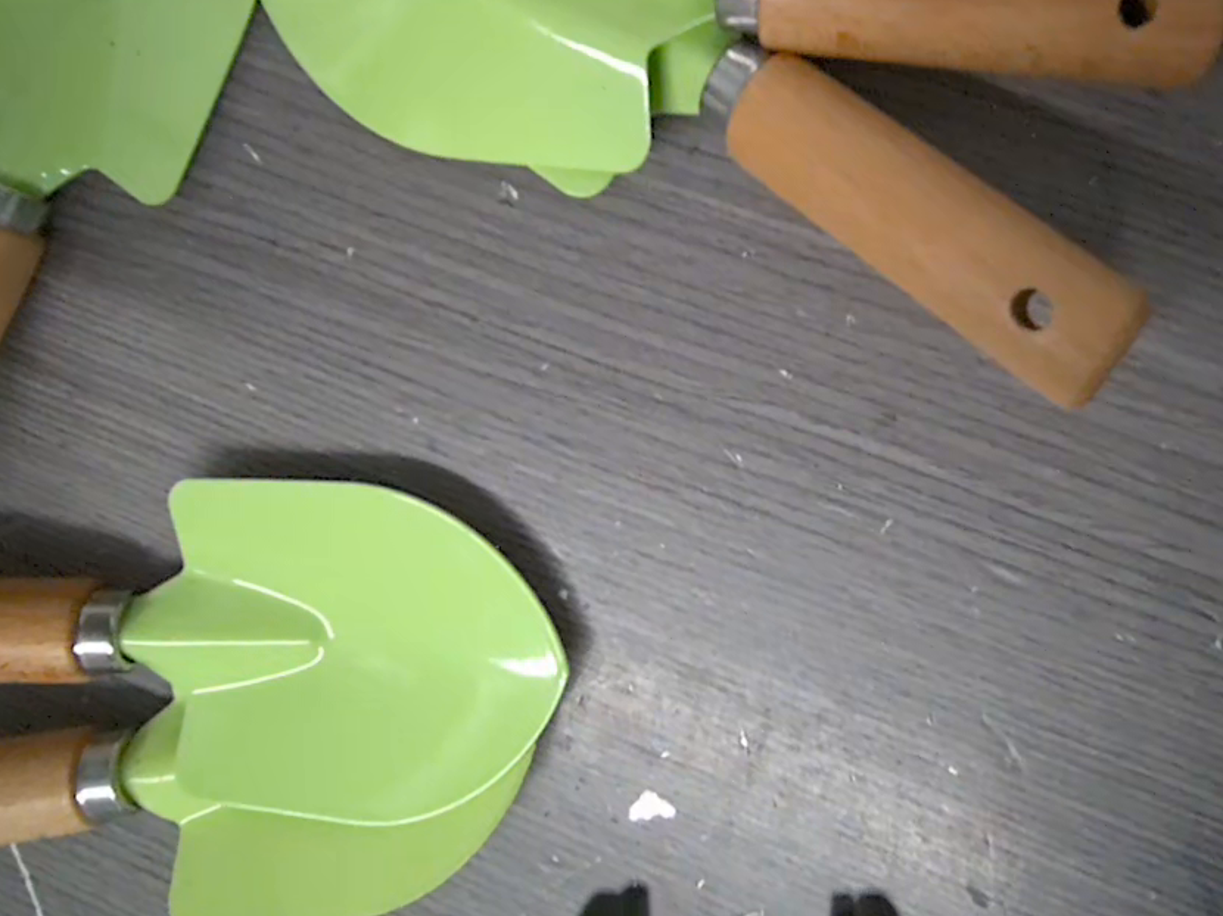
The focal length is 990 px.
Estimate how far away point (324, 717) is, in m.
0.227
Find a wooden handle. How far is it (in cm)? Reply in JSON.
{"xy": [1038, 304], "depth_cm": 16.3}
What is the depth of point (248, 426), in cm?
23.1
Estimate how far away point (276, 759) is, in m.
0.227
